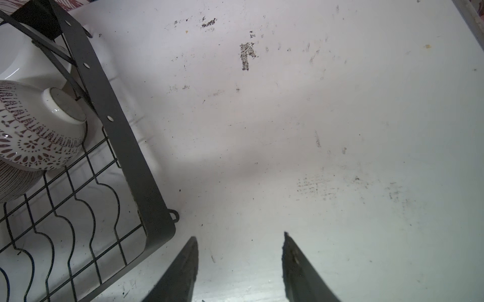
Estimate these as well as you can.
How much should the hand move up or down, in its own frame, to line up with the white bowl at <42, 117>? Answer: Move 30 mm up.
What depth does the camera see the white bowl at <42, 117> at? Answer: It's about 193 mm away.
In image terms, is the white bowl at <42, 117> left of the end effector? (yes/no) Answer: yes
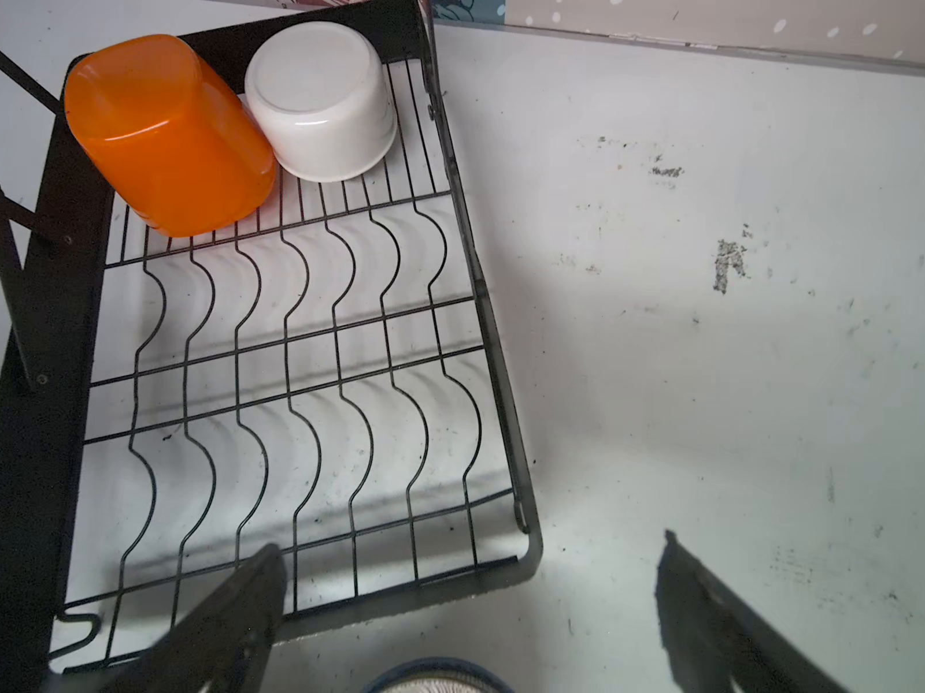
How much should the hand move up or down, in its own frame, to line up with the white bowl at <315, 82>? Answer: Move 117 mm up.
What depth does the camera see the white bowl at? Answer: It's about 277 mm away.
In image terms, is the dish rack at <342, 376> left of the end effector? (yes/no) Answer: yes
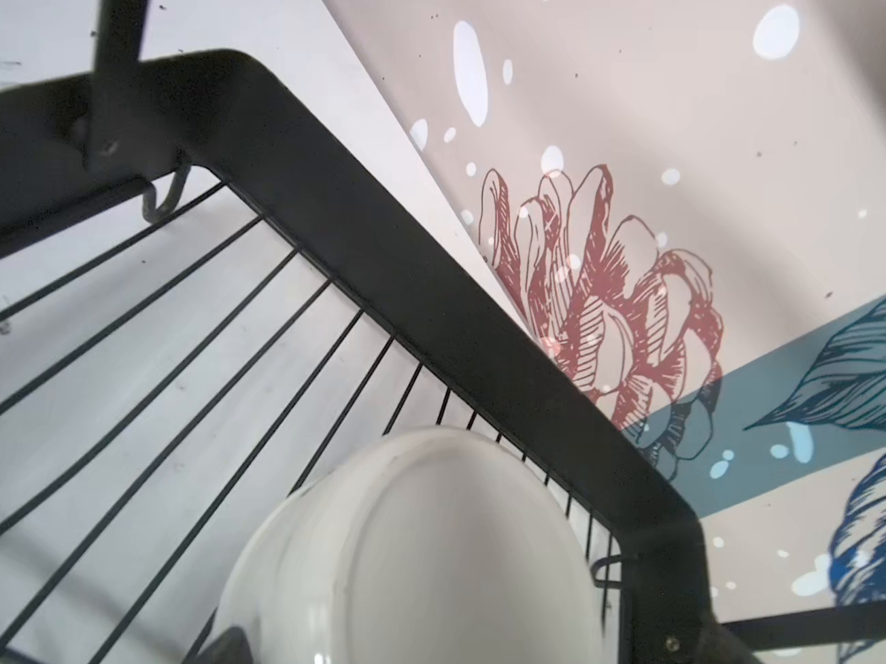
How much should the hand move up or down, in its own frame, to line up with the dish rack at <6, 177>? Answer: Move 80 mm up.
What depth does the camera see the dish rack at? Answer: It's about 111 mm away.
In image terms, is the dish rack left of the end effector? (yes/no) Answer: yes
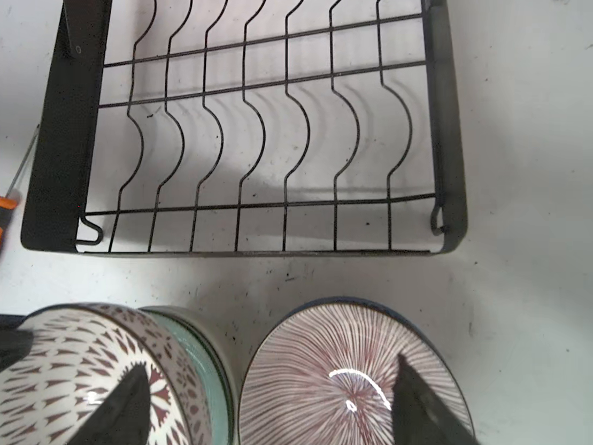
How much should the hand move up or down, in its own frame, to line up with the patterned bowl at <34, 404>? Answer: Move 89 mm down.
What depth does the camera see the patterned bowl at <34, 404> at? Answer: It's about 180 mm away.
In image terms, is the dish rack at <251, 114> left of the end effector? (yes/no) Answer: yes
